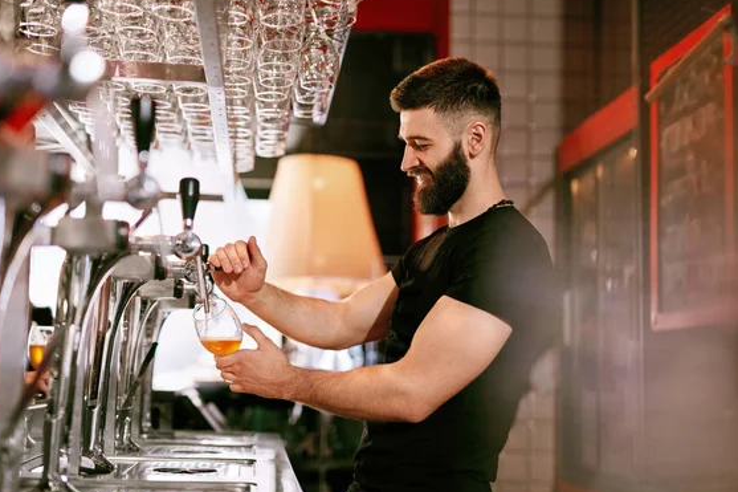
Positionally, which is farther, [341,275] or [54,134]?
[341,275]

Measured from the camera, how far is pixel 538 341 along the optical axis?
1.76 metres

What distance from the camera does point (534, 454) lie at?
3.78m

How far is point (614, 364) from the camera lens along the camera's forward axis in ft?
11.5

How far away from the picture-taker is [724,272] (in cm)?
229

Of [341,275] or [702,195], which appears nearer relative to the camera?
[702,195]

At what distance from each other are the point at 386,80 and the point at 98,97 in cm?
240

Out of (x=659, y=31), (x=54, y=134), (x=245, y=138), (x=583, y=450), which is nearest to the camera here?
(x=54, y=134)

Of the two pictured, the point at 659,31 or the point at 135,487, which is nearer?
the point at 135,487

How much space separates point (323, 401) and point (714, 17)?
5.13 ft

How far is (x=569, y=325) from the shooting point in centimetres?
385

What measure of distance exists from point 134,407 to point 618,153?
7.23 feet

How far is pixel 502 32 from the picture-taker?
3.93 metres

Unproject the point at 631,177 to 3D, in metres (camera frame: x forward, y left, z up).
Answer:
(3.37, -1.03, 0.27)

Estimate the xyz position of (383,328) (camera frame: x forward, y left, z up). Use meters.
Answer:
(2.25, -0.04, -0.21)

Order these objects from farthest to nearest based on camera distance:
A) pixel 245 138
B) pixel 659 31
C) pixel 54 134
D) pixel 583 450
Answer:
pixel 583 450 > pixel 659 31 > pixel 245 138 > pixel 54 134

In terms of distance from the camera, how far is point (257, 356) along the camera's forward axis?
1.69 metres

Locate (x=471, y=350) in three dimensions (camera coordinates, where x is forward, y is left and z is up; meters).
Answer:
(1.64, -0.19, -0.20)

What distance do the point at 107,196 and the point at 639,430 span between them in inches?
86.4

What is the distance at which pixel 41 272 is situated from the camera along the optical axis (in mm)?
3333

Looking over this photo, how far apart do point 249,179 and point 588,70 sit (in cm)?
163

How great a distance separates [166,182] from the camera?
3767 mm

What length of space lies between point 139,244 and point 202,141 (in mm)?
1024
